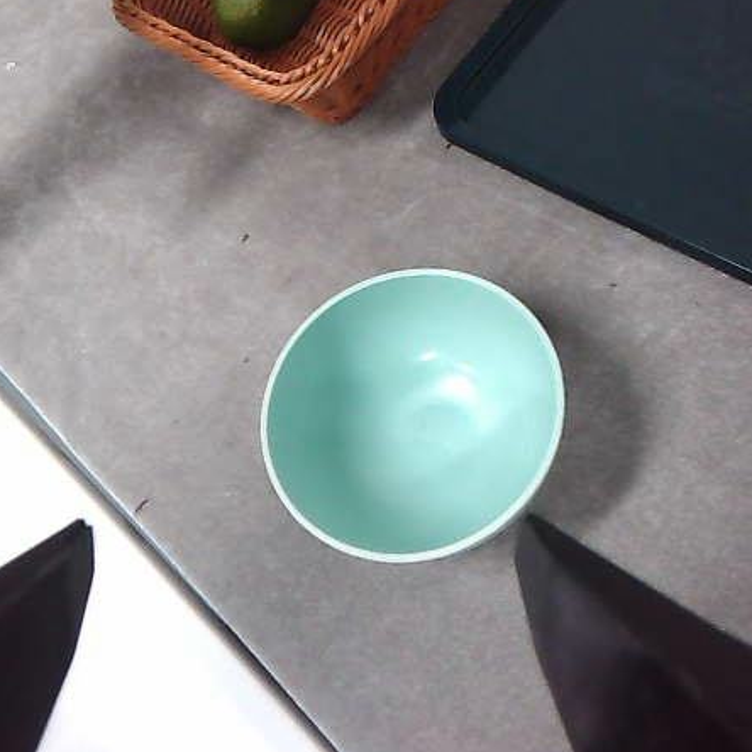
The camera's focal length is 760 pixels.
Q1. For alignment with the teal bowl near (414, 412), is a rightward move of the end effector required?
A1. Yes

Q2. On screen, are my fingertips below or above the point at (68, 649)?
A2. Above

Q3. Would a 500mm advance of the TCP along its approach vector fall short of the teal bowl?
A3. No

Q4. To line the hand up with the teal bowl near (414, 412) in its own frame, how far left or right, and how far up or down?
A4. 49mm to the right; 77mm down

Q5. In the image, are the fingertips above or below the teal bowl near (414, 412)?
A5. Below

